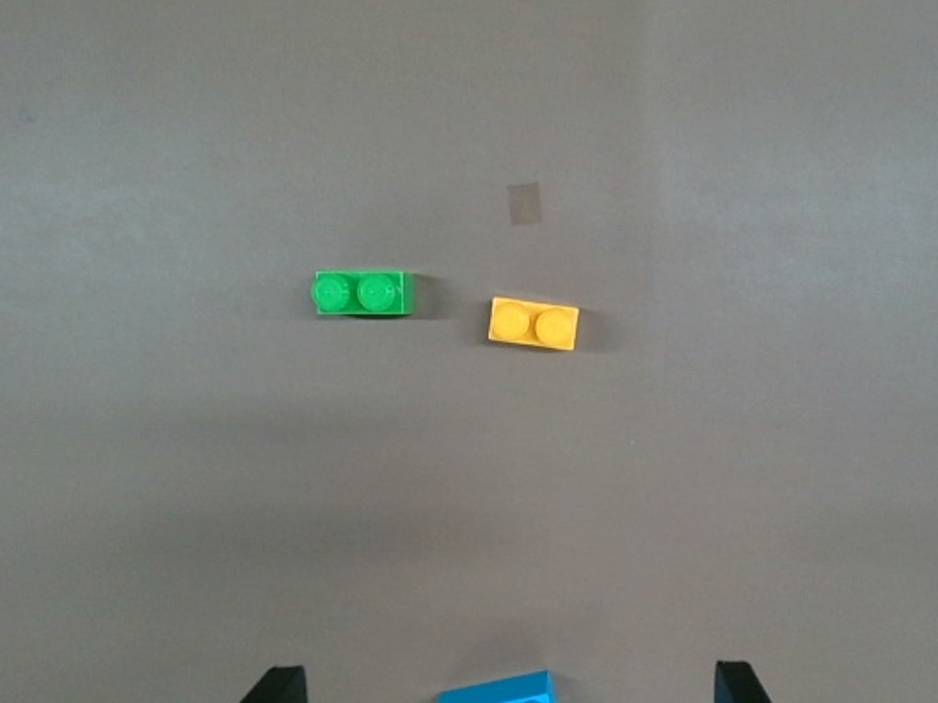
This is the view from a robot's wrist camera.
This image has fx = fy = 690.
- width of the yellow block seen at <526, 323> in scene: 3 cm
